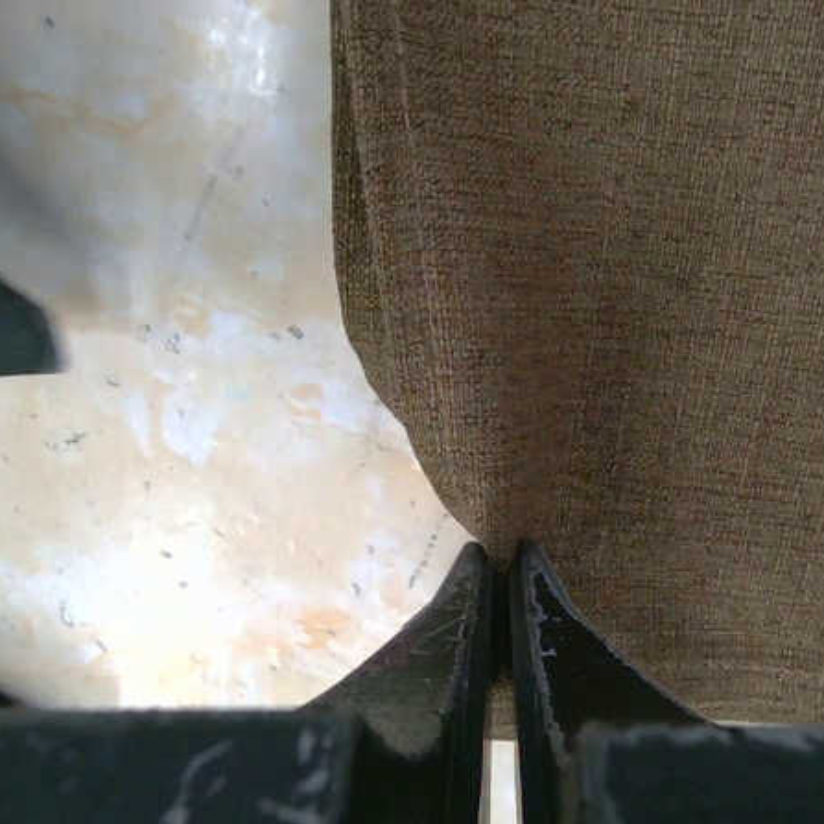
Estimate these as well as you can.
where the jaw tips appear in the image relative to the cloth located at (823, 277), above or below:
below
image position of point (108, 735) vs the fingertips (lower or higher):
lower
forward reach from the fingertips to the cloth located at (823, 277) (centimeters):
2.8
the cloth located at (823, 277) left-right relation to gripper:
right
